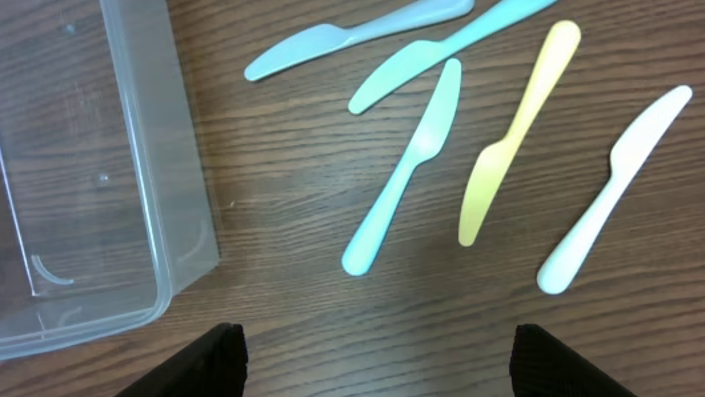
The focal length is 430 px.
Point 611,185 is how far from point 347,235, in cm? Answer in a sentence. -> Taking depth into account, point 347,235 and point 611,185 are 19.2 centimetres apart.
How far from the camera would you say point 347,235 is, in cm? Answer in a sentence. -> The range from the camera to point 347,235 is 32.6 centimetres.
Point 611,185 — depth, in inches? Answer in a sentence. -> Point 611,185 has a depth from the camera of 11.6 inches.
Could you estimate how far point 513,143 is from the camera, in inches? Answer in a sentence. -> Measured from the camera, point 513,143 is 11.8 inches away.
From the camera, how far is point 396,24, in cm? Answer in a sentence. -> Point 396,24 appears at a camera distance of 31.0 centimetres.
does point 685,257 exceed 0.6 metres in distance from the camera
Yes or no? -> No.
